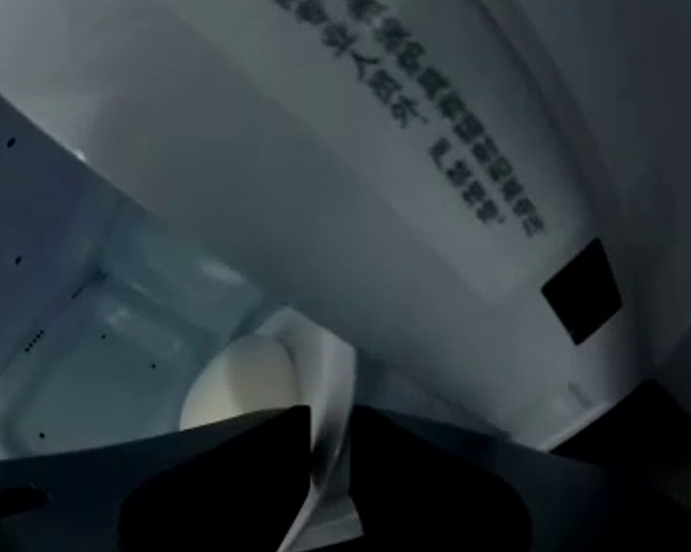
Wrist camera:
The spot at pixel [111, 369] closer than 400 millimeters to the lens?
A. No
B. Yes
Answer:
B. Yes
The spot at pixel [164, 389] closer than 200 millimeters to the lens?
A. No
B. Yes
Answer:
A. No
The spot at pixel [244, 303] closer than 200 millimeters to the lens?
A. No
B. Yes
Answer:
A. No
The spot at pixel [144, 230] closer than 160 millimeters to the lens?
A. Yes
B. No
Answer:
B. No
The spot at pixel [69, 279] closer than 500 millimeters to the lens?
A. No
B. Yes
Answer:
B. Yes
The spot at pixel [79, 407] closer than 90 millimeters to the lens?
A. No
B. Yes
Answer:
A. No
